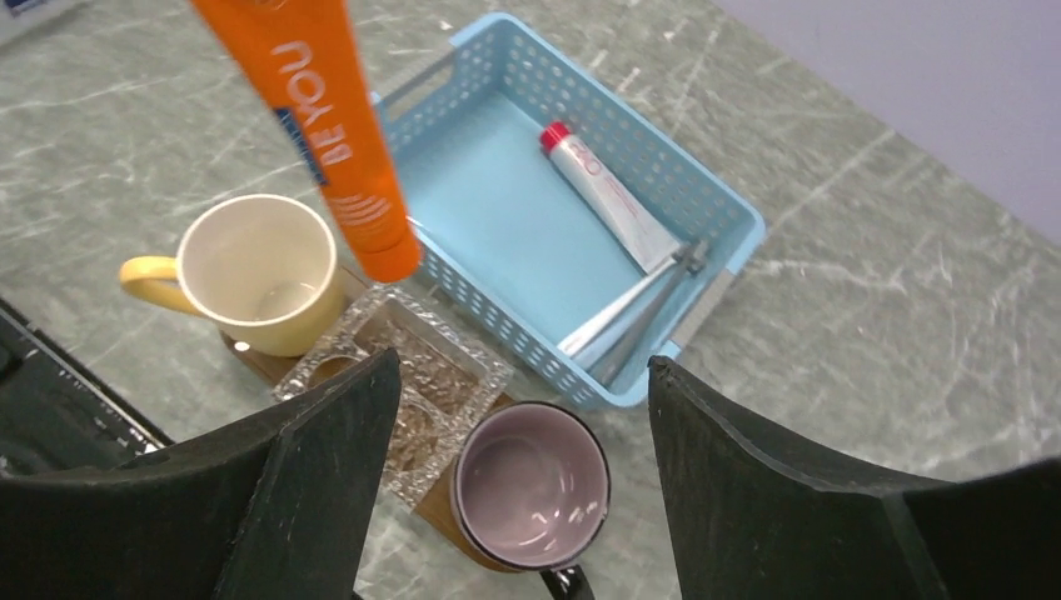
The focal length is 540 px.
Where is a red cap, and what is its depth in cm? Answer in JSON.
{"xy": [558, 131], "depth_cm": 49.5}
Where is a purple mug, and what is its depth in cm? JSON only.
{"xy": [532, 478], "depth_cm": 37.4}
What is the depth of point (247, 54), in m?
0.158
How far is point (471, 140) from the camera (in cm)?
50.7
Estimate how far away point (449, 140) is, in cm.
50.2
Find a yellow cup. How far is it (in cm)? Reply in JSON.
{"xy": [248, 278], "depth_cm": 35.4}
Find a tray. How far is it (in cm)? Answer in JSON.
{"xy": [532, 265], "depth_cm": 47.1}
